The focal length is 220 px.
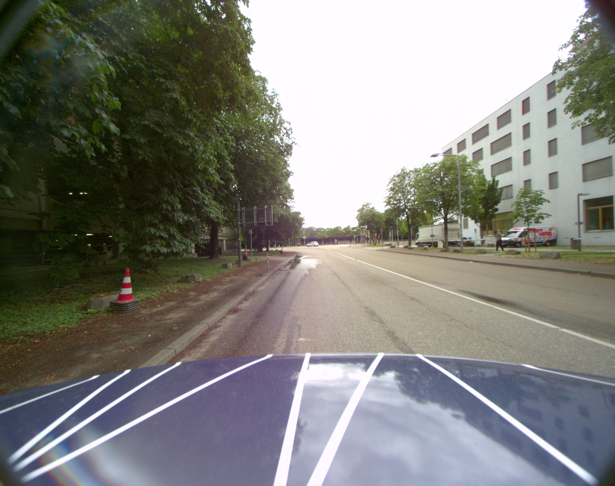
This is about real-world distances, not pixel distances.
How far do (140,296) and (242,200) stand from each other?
12360 millimetres

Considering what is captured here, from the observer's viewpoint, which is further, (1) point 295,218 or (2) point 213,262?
(1) point 295,218

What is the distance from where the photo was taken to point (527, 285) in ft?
23.8

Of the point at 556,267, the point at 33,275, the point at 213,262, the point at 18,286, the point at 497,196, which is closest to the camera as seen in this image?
the point at 18,286

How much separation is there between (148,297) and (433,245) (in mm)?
33355

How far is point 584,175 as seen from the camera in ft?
75.2

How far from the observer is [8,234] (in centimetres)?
1277

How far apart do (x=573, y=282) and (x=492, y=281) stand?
230cm

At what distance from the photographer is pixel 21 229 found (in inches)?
346

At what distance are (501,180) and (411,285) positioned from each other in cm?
3679

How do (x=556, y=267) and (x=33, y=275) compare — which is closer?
(x=33, y=275)

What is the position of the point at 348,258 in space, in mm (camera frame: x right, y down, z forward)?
(4055, 1316, 21981)

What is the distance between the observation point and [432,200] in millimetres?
24648

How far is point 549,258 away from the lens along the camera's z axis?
38.4ft

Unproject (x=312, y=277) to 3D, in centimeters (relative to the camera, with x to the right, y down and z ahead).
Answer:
(19, 159, 1082)

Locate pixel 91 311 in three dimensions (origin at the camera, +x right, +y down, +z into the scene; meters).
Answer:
(-4.64, 1.41, 4.62)

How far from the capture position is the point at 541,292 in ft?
21.0

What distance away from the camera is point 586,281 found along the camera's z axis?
7607 mm

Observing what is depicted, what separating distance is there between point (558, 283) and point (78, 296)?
49.7ft

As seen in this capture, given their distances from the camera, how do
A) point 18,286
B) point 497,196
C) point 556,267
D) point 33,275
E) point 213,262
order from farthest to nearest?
point 497,196
point 213,262
point 556,267
point 33,275
point 18,286

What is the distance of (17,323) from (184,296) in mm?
3230

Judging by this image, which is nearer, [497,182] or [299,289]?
[299,289]

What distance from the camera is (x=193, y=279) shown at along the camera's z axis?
8344 millimetres
